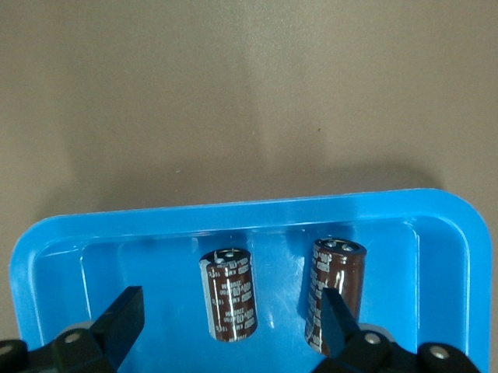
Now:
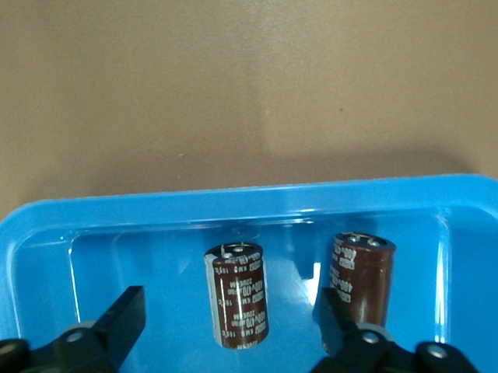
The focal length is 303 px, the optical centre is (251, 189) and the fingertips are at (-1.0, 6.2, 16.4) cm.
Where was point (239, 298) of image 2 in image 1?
[230, 297]
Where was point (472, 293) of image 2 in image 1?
[436, 290]
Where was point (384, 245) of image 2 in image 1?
[356, 250]
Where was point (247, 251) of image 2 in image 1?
[236, 256]
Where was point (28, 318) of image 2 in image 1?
[47, 318]
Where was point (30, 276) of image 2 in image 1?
[48, 281]
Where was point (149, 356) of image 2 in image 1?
[154, 348]
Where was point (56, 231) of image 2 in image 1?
[69, 242]
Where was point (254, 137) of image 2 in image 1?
[242, 154]
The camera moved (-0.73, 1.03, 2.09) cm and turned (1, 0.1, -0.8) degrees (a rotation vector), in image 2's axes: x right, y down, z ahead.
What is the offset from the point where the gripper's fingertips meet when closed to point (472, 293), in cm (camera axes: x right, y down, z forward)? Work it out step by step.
Match in image 1: (436, 290)
Lens distortion: small
Corrected for the turn = (436, 290) rotated by (-1, -0.1, 0.8) degrees = (435, 298)
Parallax in x = 435 - 472 = -37 px
Pixels from centre = 435 - 251 = 184 px
Depth = (focal length * move right - pixels from centre * move ahead) / parallax = (303 * (-0.73) - 184 * 2.09) / (-37) = (-221.19 - 384.56) / (-37) = -605.75 / (-37) = 16.4 cm
Right of the camera ≈ 12.1 cm
Down from the camera ≈ 5.7 cm
Offset = (right, down, depth) - fingertips = (12.1, 5.7, 16.4) - (-1.0, 6.2, 16.4) = (13.1, -0.5, 0.0) cm
Would closing now pinch that exact spot? no
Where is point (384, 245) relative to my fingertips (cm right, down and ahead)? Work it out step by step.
Match in image 1: (356, 250)
Lens distortion: small
Corrected for the turn = (356, 250) rotated by (-1, -0.1, 0.8) degrees = (355, 257)
Parallax in x = 355 - 384 = -29 px
Pixels from centre = 355 - 251 = 104 px
Depth = (focal length * move right - pixels from centre * move ahead) / parallax = (303 * (-0.73) - 104 * 2.09) / (-29) = (-221.19 - 217.36) / (-29) = -438.55 / (-29) = 15.1 cm
Right of the camera = (x - centre x) * depth / focal length = (384 - 251) * 15.1 / 303 = 6.6 cm
Down from the camera = (y - centre y) * depth / focal length = (245 - 189) * 15.1 / 303 = 2.8 cm
Offset = (right, down, depth) - fingertips = (6.6, 2.8, 15.1) - (-1.0, 6.2, 16.4) = (7.6, -3.4, -1.3) cm
Would closing now pinch that exact spot? no
